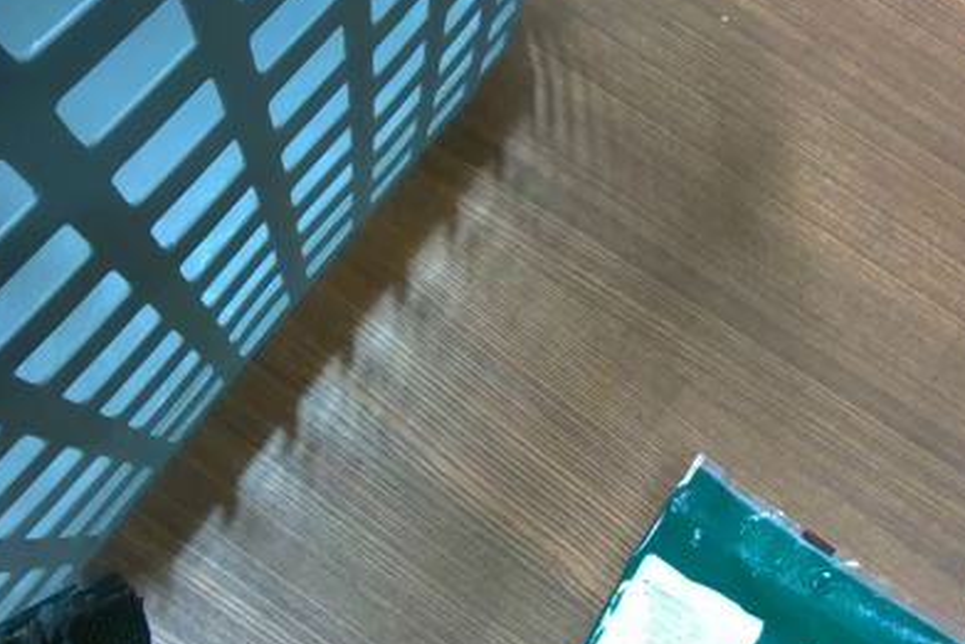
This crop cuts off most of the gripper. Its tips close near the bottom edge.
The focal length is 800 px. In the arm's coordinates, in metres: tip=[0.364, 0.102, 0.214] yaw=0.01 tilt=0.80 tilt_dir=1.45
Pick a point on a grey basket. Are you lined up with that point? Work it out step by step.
Grey basket: at (122, 82)
Where the gripper would land if lowered straight down: (485, 609)
Error right in the image ≈ -0.069 m
Error up in the image ≈ 0.080 m
Image right, in the arm's axes = (cos(yaw), sin(yaw)) = (cos(0.01), sin(0.01)) = (1.000, 0.010)
Image up, in the arm's axes = (-sin(yaw), cos(yaw)) = (-0.010, 1.000)
Move = error right × image right + error up × image up = -0.069 × (1.000, 0.010) + 0.080 × (-0.010, 1.000) = (-0.070, 0.079) m
Goal = tip + move = (0.364, 0.102) + (-0.070, 0.079) = (0.294, 0.181) m
Length of the move = √((-0.070)² + 0.079²) = 0.106 m
Lined up (within 0.02 m)? 0.106 ≥ 0.02, so no
